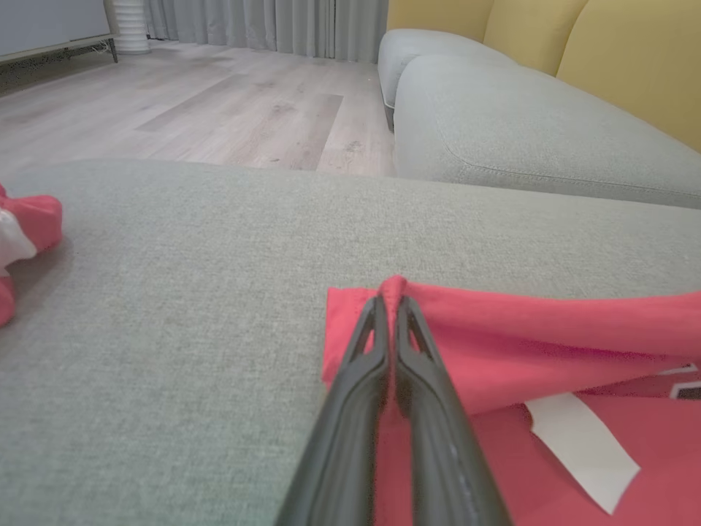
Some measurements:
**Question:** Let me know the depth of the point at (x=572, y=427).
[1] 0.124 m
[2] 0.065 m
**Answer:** [1]

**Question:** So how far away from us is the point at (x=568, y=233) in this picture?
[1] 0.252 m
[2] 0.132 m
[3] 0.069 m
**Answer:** [1]

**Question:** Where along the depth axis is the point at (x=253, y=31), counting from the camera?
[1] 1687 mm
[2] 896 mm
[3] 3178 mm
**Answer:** [3]

